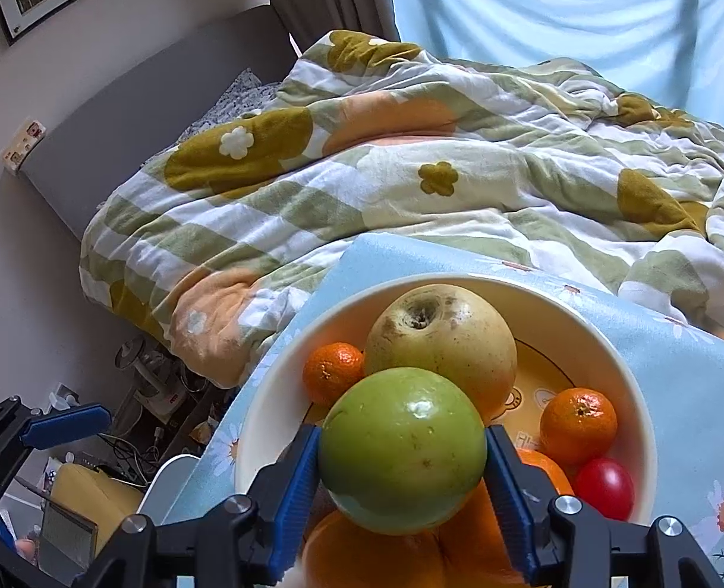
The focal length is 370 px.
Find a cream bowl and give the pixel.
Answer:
[630, 388]

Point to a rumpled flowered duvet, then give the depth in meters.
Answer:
[458,186], 0.561 meters

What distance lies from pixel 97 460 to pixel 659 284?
1494 mm

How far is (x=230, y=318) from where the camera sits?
55.9 cm

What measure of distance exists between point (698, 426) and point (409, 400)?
0.601 ft

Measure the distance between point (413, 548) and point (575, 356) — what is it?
123mm

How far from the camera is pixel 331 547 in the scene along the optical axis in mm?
108

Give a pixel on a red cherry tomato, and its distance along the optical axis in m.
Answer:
(607, 486), 0.105 m

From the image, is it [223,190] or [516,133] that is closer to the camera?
[516,133]

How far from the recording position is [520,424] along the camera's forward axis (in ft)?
0.535

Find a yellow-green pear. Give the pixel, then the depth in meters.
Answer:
(446, 328), 0.140 meters

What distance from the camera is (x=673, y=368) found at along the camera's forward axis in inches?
6.16

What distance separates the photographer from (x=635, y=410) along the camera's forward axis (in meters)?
0.123

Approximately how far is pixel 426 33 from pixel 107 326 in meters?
1.541

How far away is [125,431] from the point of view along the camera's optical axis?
1.059m

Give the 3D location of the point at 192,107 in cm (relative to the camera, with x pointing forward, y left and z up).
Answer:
(99.5, 56.4, 62.6)

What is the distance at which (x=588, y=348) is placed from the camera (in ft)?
0.503

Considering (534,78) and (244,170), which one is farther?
(534,78)

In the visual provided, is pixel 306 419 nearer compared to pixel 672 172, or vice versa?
pixel 306 419

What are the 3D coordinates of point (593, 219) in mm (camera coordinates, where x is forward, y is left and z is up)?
(486, -358, 130)

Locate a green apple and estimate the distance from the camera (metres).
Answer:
(402, 451), 0.089 metres

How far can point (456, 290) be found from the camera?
15.8 cm
